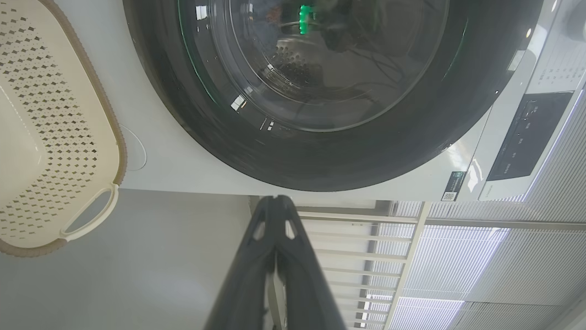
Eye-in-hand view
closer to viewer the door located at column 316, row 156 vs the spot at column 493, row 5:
the spot at column 493, row 5
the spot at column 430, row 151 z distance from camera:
36.0 cm
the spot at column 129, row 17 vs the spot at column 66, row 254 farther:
the spot at column 66, row 254
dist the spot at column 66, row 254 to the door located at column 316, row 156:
46.7 cm
